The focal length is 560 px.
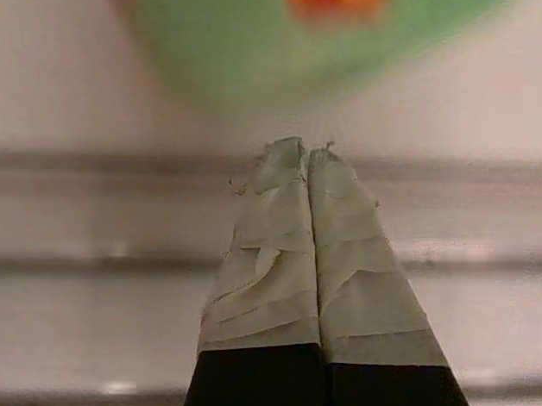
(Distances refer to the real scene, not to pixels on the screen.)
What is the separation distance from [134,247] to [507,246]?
10.5cm

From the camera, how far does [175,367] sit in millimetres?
150

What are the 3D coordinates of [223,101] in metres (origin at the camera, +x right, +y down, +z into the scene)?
(-0.013, -0.028, 0.151)

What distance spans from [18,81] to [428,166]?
11.2 centimetres

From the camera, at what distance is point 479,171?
6.30 inches

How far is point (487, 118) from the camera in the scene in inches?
6.32

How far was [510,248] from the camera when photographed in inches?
6.40

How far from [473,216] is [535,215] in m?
0.019

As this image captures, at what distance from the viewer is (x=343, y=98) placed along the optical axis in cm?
15.6

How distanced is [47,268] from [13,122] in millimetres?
38

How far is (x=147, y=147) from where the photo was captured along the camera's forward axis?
148 millimetres

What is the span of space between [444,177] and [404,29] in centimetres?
4.3

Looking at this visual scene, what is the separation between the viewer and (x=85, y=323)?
0.146 metres

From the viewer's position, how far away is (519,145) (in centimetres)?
16.2

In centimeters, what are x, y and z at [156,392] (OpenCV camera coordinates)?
(-3.0, 5.0, 14.9)

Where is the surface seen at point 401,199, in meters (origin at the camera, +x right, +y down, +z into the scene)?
(0.036, -0.001, 0.157)

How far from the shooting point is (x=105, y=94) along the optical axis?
145 millimetres
